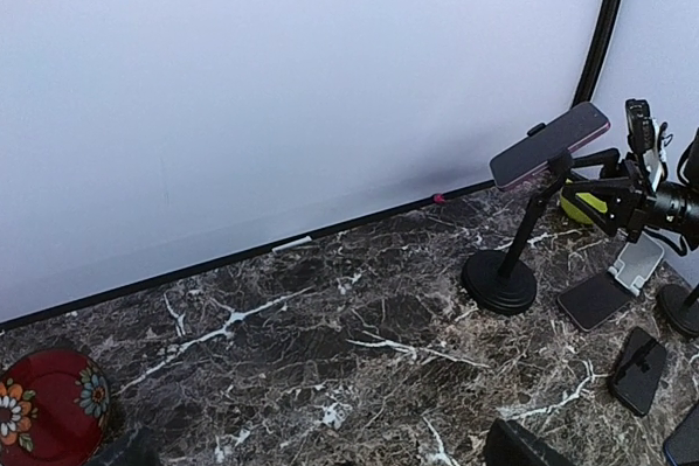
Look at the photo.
To push the phone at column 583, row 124 off the nearer of the photo's left and right edges, which side of it do I poke, right or left? Answer: left
If I poke the phone on its left side, will it slide toward the centre of the photo? Answer: no
